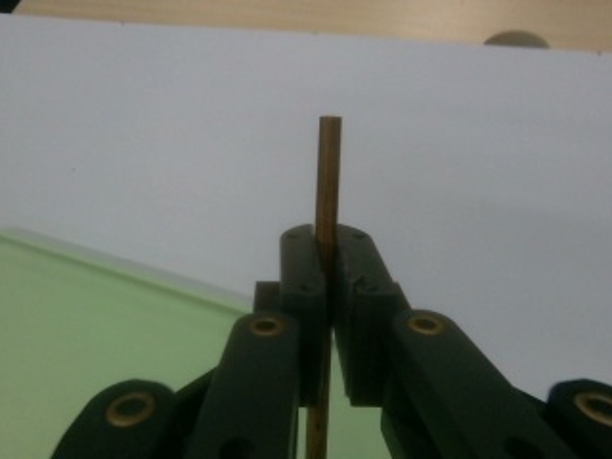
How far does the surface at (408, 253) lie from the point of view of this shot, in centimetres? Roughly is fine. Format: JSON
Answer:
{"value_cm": 25}
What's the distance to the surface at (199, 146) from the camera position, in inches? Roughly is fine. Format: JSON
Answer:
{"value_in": 12}
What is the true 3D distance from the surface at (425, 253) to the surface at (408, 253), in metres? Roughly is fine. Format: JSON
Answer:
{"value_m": 0.01}
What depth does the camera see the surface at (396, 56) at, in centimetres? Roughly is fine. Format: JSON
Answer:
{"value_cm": 31}
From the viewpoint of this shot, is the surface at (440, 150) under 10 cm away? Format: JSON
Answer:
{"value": false}
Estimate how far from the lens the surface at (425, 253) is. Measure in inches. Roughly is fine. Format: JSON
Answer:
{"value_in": 10}
